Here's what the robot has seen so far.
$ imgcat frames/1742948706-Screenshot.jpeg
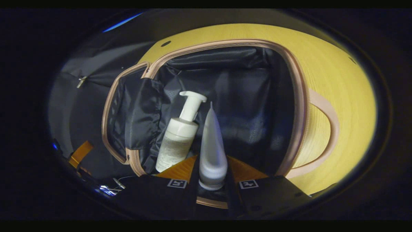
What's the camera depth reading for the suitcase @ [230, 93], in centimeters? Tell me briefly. 16.5 centimetres, roughly.
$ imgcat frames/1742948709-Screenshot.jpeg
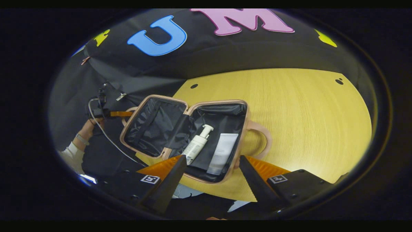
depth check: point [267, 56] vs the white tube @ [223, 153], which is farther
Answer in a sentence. Point [267, 56] lies farther out.
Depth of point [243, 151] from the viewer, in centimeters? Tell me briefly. Maybe 29.7 centimetres.
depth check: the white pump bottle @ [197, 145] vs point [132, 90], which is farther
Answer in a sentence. The farther one is point [132, 90].
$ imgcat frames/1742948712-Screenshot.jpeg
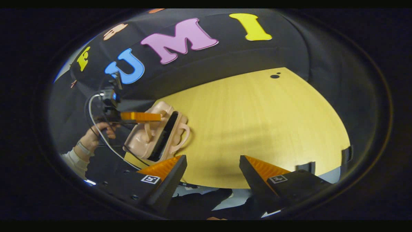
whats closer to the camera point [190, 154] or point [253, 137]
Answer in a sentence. Point [253, 137] is closer to the camera.
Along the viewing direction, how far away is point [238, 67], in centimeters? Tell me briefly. Looks like 63.8 centimetres.
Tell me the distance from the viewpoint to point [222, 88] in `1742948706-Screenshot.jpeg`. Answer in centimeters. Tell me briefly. Somewhere near 17.2 centimetres.
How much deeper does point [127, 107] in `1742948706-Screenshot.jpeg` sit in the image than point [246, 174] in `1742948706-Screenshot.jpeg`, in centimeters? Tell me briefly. By about 14.1 centimetres.
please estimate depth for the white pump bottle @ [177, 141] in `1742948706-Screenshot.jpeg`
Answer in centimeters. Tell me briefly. Approximately 15.3 centimetres.
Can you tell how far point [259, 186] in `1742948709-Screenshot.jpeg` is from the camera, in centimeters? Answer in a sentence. I'd say 7.2 centimetres.
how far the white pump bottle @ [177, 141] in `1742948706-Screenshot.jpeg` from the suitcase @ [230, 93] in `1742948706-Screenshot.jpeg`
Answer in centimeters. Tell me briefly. About 11.6 centimetres.
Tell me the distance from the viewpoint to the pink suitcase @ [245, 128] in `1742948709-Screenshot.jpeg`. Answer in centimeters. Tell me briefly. Estimated at 25.7 centimetres.
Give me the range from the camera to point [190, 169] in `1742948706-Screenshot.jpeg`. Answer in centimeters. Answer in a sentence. I'd estimate 9.8 centimetres.
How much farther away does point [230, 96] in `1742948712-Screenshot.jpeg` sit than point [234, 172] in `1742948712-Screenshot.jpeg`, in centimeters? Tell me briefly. 26.7 centimetres farther.
